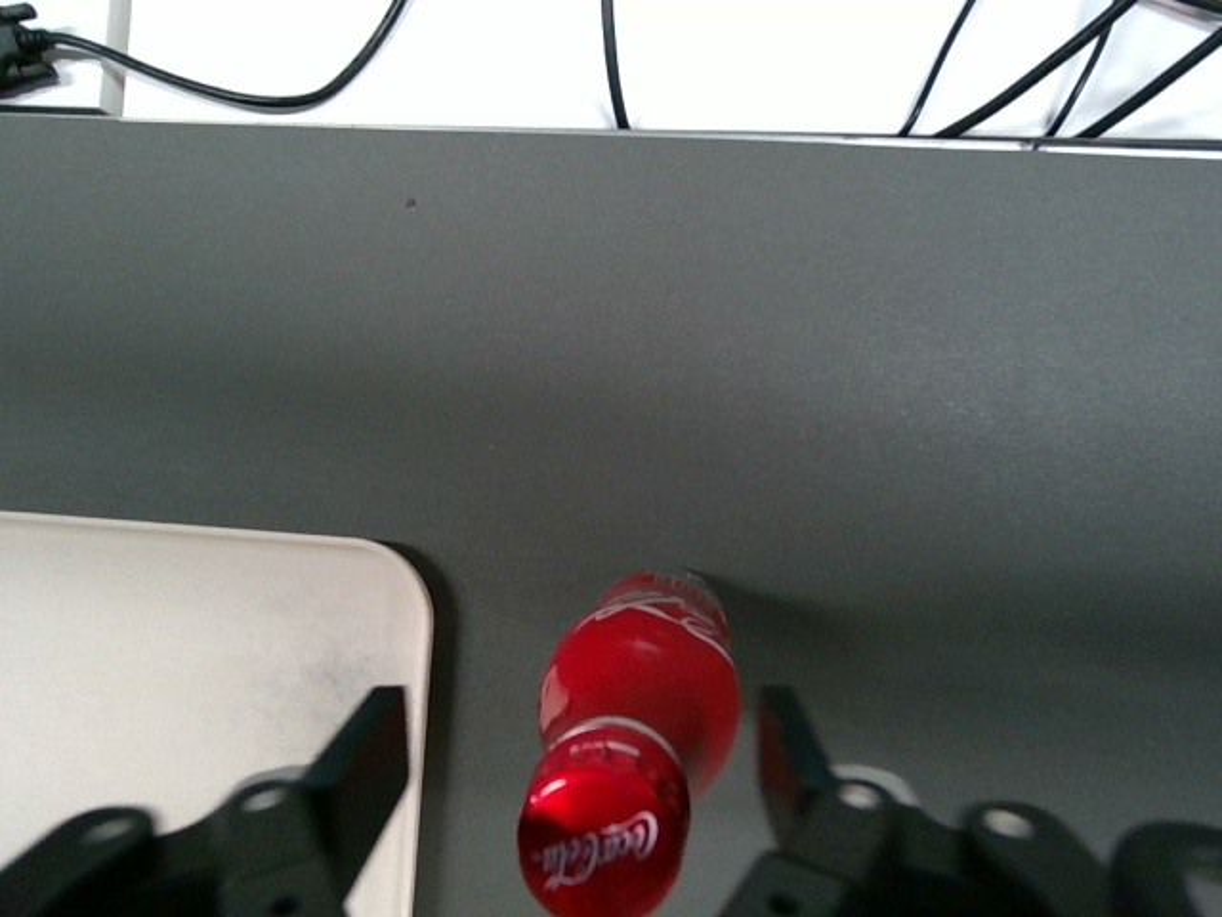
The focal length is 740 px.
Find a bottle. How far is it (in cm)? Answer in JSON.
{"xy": [638, 698], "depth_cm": 15.0}
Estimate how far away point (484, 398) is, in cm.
30.8
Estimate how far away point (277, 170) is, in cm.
32.1
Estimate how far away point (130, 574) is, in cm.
31.6
